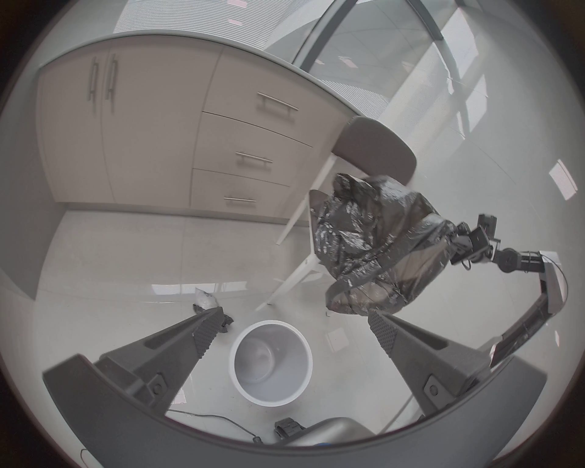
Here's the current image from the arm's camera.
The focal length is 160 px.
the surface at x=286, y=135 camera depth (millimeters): 549
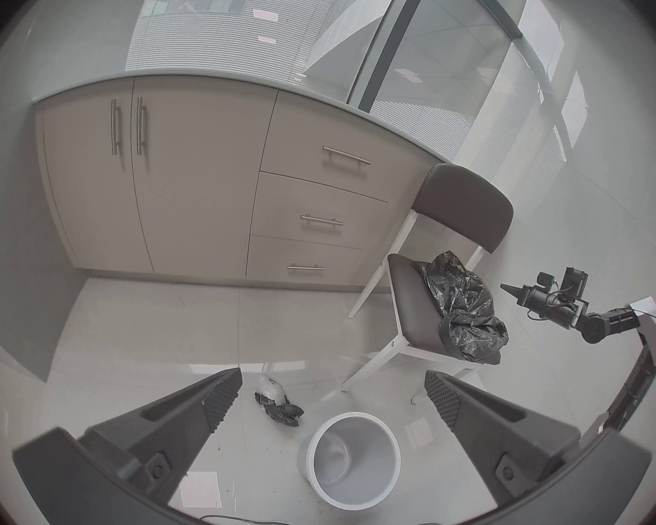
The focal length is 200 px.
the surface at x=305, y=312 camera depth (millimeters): 905
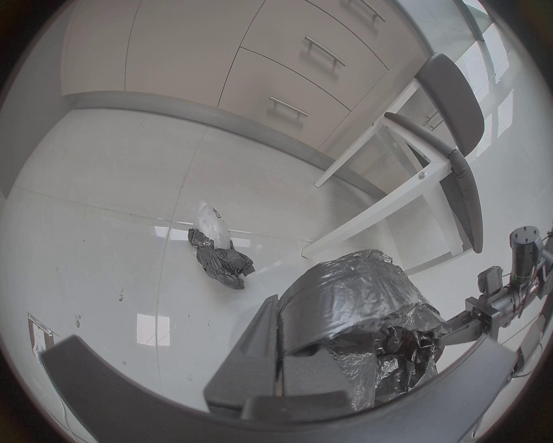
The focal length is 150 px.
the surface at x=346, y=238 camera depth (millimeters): 336
